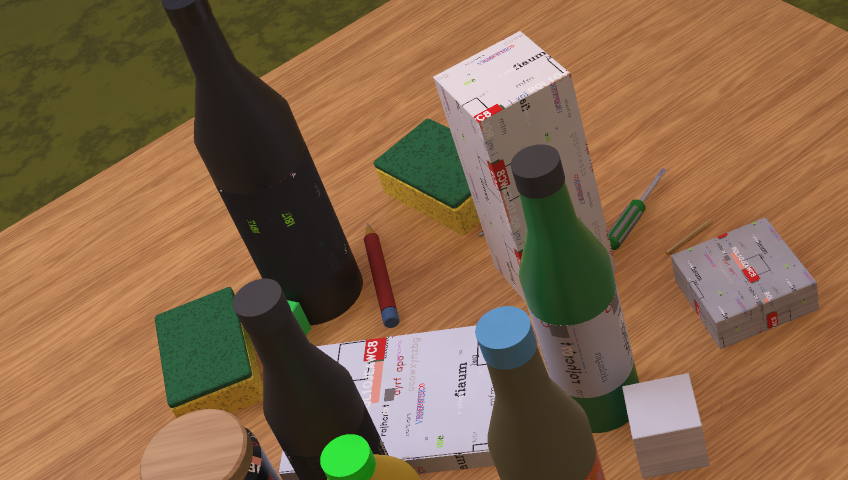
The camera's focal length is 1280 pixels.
please estimate depth for the sponge at column 429, row 177
Round it. Answer in a sentence.
Looking through the camera, the sponge at column 429, row 177 is about 1.09 m away.
By how much does the camera's distance to the spot at column 149, row 210 exceed its distance to the spot at column 549, row 416? Round it. Answer in a sentence.
Measured from the camera, the spot at column 149, row 210 sits behind the spot at column 549, row 416 by 0.52 m.
The sponge at column 429, row 177 and the bottle at column 300, row 382: distance? Round it. Answer in a sentence.
From the sponge at column 429, row 177 to the bottle at column 300, row 382 it is 0.35 m.
Estimate depth: the bottle at column 300, row 382. Round it. Answer in a sentence.
By my estimate, the bottle at column 300, row 382 is 0.77 m from the camera.
